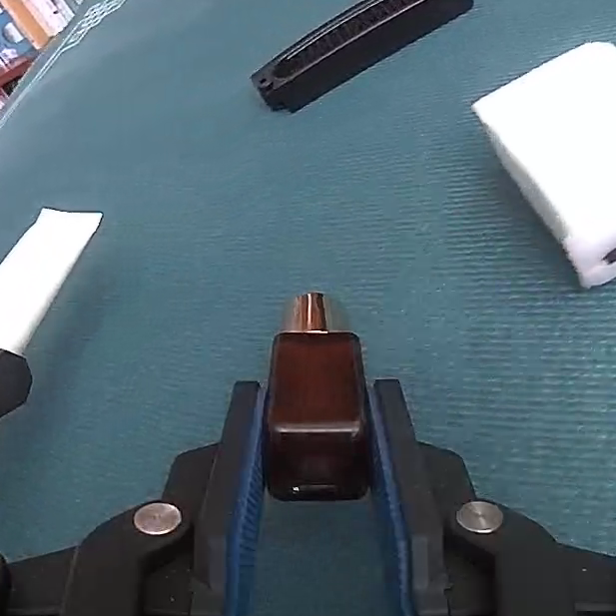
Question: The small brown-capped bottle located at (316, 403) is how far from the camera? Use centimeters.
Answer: Roughly 10.9 cm.

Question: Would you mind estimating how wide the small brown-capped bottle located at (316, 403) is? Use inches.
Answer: Looks like 0.7 in.

